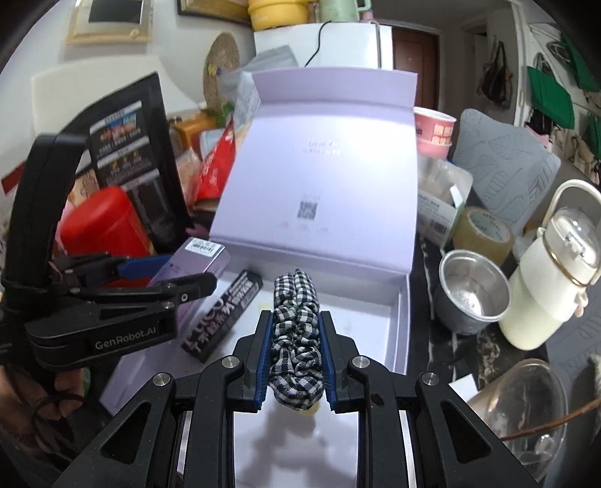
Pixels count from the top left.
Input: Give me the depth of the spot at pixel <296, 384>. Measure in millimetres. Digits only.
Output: 86
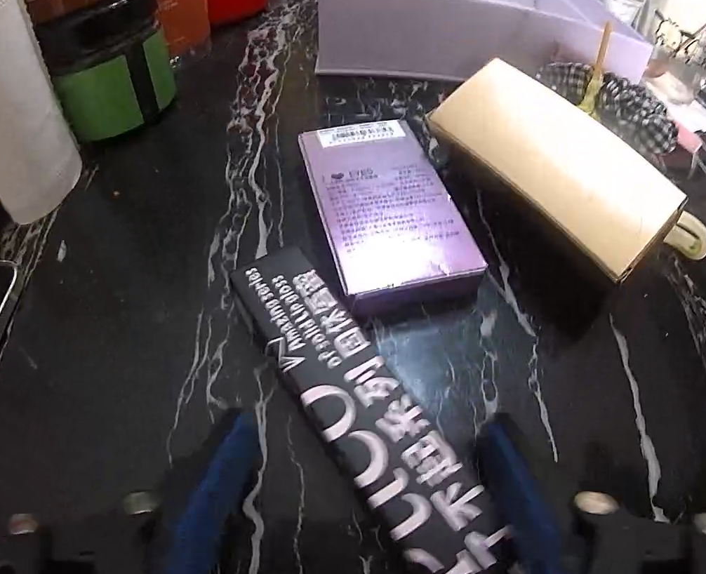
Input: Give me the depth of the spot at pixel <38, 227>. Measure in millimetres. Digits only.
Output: 168
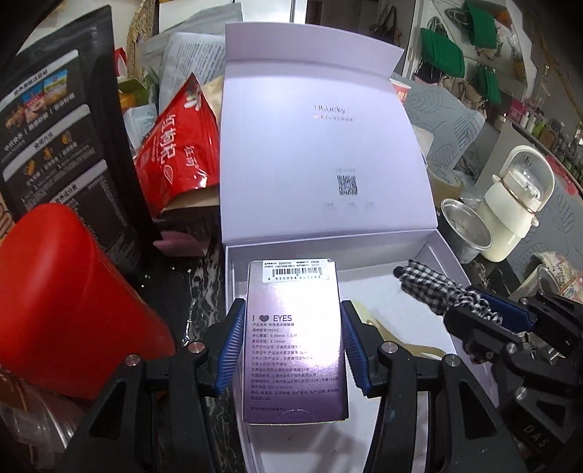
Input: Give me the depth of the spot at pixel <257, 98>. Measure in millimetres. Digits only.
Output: 186
